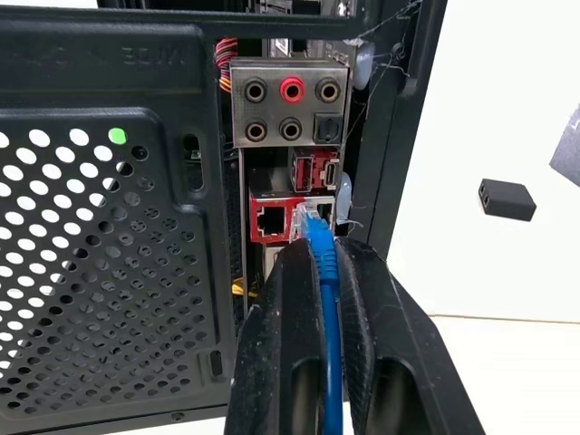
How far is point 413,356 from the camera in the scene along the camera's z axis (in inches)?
2.36

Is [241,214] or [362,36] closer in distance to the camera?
[362,36]

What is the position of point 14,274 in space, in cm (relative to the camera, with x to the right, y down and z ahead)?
(-9.7, 2.0, 12.7)

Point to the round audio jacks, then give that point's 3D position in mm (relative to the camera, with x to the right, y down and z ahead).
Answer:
(290, 90), at (2, -42, 117)

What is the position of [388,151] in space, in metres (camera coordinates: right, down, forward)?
(0.038, -0.024, 0.133)

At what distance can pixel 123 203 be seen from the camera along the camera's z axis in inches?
4.86

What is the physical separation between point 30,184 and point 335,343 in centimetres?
10.5

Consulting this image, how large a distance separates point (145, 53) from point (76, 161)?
0.041 meters

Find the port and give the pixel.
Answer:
(271, 222)

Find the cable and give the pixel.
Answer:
[328,298]

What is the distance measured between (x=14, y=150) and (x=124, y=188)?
32 millimetres

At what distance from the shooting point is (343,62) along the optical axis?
0.383 feet

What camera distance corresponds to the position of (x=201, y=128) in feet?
0.377

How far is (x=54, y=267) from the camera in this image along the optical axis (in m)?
0.130

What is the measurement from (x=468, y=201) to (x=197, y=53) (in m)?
0.313

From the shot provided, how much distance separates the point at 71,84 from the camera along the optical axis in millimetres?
100

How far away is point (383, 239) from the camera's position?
157 millimetres

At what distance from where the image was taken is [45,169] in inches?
4.35

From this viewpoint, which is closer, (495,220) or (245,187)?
(245,187)

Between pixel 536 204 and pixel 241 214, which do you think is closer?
pixel 241 214
